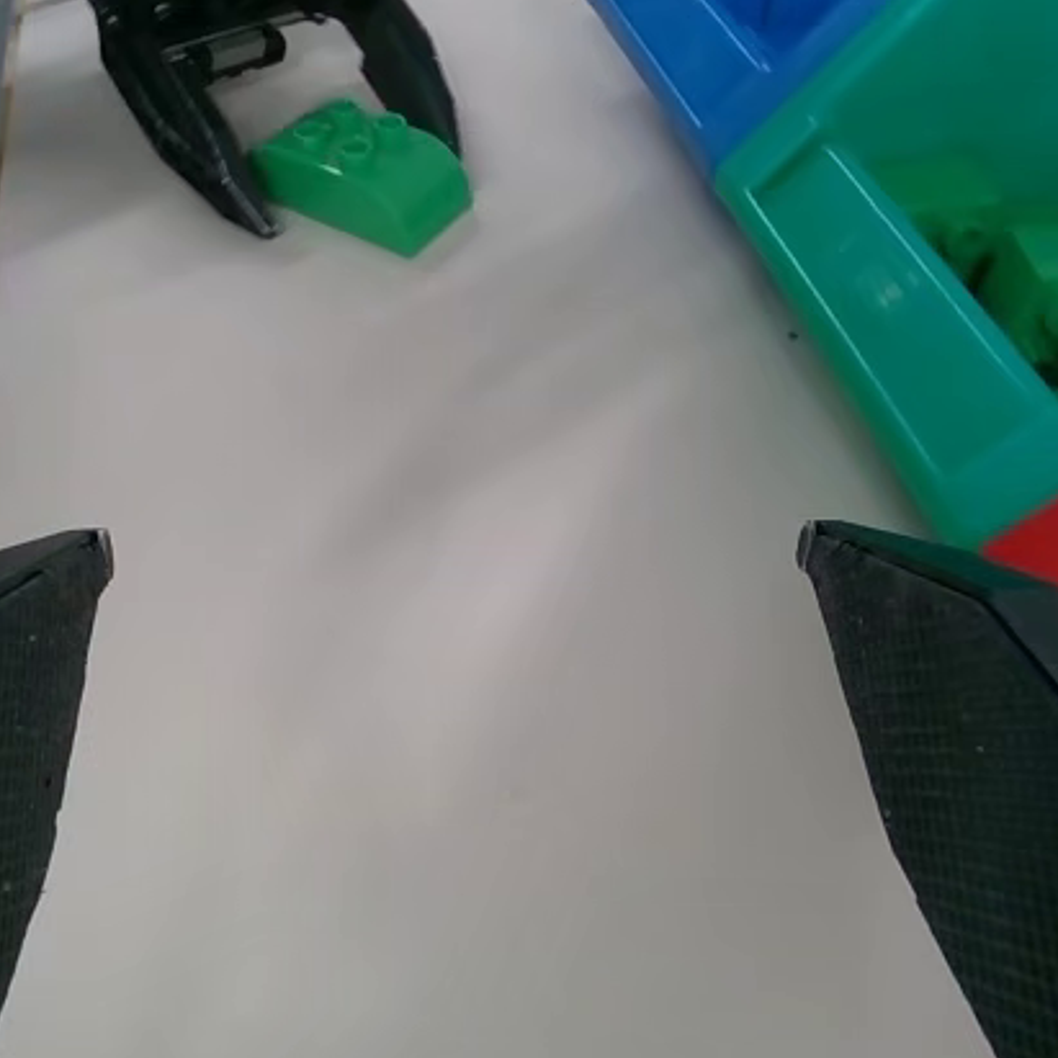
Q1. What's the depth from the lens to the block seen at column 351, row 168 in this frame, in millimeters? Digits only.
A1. 276

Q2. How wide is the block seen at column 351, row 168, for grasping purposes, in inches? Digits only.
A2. 1.4

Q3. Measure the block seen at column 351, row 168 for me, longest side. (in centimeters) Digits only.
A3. 5.7

